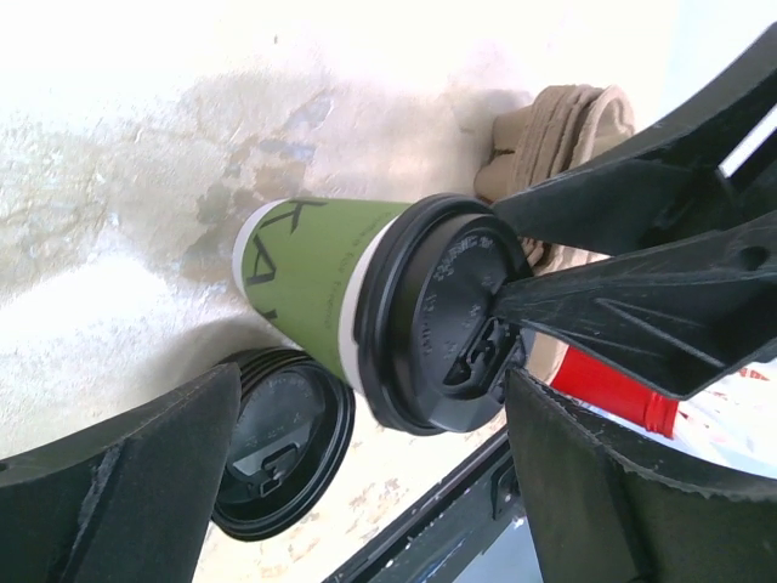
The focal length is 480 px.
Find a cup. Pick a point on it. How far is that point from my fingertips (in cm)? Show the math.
Where the fingertips would meet: at (370, 373), depth: about 14.8 cm
Cup: at (381, 288), depth: about 14.6 cm
Forward = object depth - fingertip depth = 14.6 - 14.8 = -0.2 cm
Right of the fingertips: about 0.4 cm
Down from the fingertips: about -2.7 cm
Distance = sqrt(forward^2 + right^2 + down^2) = sqrt((-0.2)^2 + 0.4^2 + (-2.7)^2) = 2.7 cm
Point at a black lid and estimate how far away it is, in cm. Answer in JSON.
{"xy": [441, 266], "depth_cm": 15.0}
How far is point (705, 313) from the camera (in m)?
0.16
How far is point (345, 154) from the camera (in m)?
0.26
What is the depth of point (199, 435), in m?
0.11
